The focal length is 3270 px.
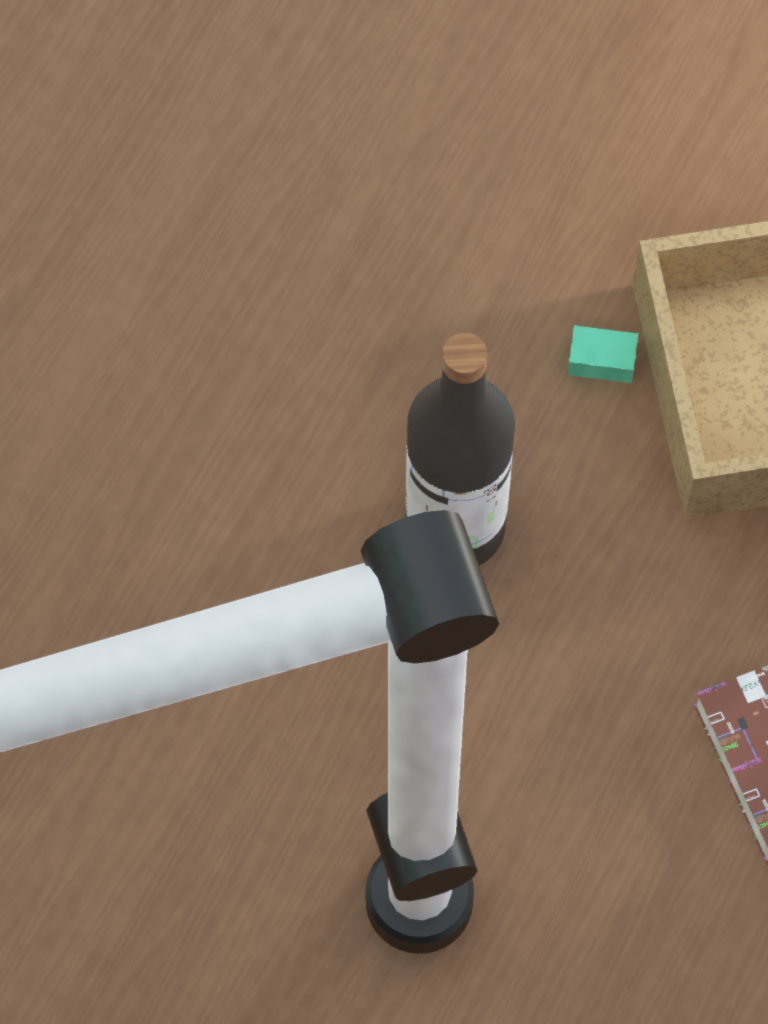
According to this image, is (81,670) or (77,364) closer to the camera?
(81,670)

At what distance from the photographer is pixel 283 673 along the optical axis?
243.0cm

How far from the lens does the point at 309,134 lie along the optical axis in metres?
2.606

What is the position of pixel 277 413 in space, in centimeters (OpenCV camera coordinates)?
(-8.2, -7.6, 251.2)

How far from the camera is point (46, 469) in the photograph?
2493 mm

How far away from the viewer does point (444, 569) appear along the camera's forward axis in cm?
175.9

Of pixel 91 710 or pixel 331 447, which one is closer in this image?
pixel 91 710

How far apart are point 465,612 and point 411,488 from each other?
62.4cm

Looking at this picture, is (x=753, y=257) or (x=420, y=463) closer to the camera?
(x=420, y=463)

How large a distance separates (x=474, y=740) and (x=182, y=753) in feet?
0.705

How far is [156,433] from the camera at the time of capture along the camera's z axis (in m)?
2.505

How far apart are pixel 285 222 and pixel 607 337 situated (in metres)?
0.274

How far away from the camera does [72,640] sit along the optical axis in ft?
8.004

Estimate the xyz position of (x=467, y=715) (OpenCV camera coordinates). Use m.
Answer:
(0.062, 0.150, 2.417)

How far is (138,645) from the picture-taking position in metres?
1.827

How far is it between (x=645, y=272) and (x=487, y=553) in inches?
9.70

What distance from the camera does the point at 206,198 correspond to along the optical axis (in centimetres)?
258.4
